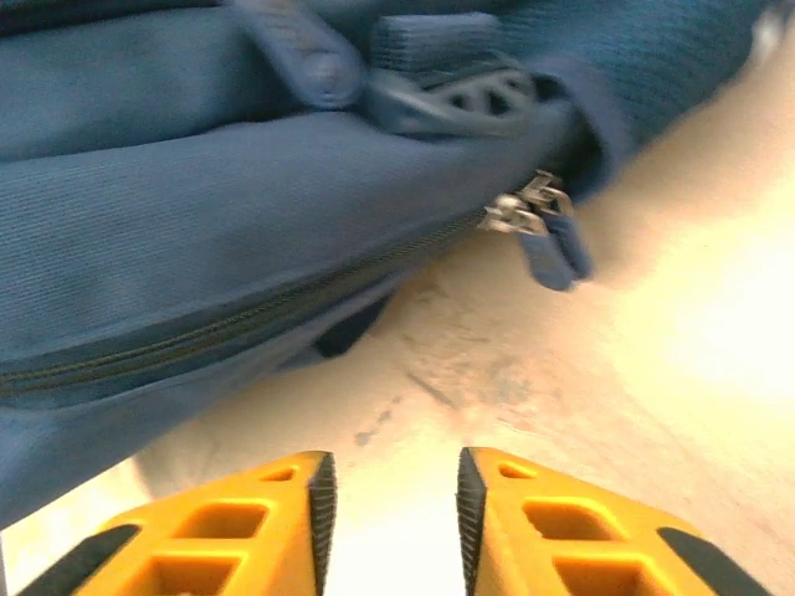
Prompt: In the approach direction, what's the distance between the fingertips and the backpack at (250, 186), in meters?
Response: 0.032 m

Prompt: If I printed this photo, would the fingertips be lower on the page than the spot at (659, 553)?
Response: no

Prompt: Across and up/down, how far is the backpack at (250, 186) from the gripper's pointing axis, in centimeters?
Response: left 3.2 cm / up 4.9 cm

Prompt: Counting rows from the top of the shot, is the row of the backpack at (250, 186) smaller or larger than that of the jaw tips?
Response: smaller

